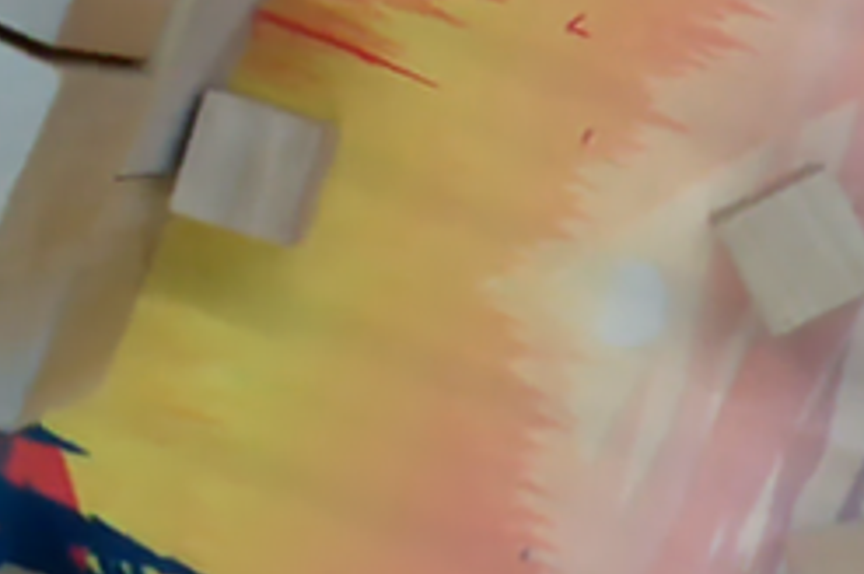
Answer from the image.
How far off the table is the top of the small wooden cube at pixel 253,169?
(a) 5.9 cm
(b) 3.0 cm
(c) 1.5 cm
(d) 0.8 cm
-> (b) 3.0 cm
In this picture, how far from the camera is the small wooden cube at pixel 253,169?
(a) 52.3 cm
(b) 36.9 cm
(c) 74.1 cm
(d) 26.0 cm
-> (b) 36.9 cm
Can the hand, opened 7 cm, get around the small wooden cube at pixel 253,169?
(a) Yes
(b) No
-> (a) Yes
